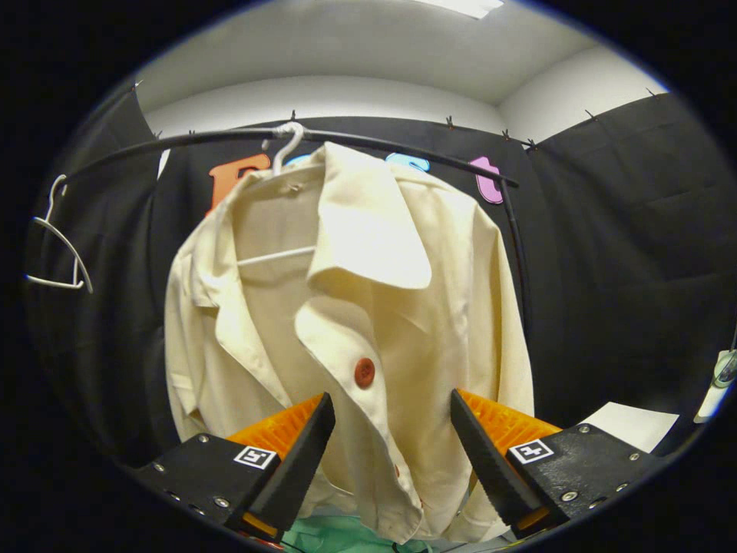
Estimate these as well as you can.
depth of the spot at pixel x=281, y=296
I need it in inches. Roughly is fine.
Around 9 inches
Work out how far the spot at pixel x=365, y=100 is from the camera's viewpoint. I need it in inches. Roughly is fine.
Around 57 inches
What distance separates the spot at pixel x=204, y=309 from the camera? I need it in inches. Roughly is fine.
Around 8 inches
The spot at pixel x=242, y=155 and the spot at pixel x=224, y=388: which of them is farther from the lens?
The spot at pixel x=242, y=155
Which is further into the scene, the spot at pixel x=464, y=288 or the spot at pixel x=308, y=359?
The spot at pixel x=308, y=359
